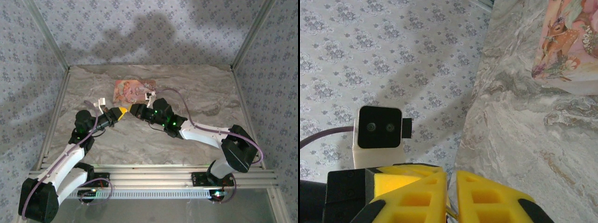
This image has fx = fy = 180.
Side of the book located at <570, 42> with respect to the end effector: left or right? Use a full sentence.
Compared with the jaws, the book located at <570, 42> is off to the right.
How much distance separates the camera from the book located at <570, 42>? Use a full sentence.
Measured from the camera, the book located at <570, 42> is 21.2 centimeters away.
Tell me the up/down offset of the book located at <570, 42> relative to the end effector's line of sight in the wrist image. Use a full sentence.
The TCP, moving up or down in the tool frame to center on the book located at <570, 42>, needs to go 5.6 centimeters up.
